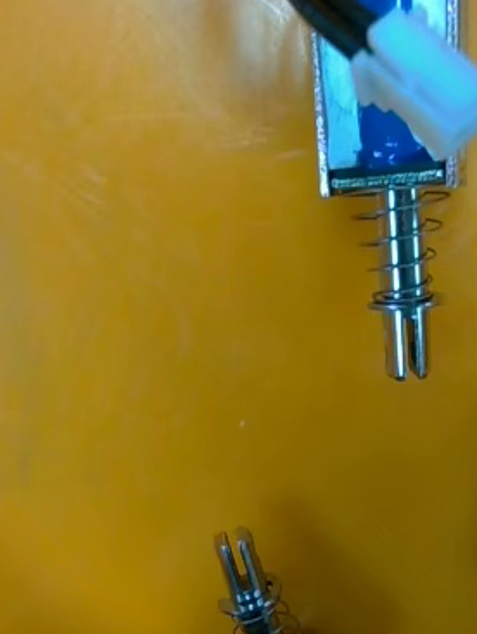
Question: what depth is the point at column 101, row 278 at
(1) 55 millimetres
(2) 96 millimetres
Answer: 2

Question: how far away is the point at column 4, row 221 from the camera in this shot
(1) 96 millimetres
(2) 65 millimetres
Answer: 1

Question: Give the 3D distance separating the point at column 6, row 268 and the point at column 4, row 221. Measure in millimetres.
Answer: 6 millimetres

Question: Estimate depth: the point at column 441, row 344.
(1) 93 millimetres
(2) 43 millimetres
Answer: 1

Question: i need the depth for the point at column 301, row 336
(1) 170 millimetres
(2) 52 millimetres
(3) 94 millimetres
(4) 29 millimetres
Answer: 3

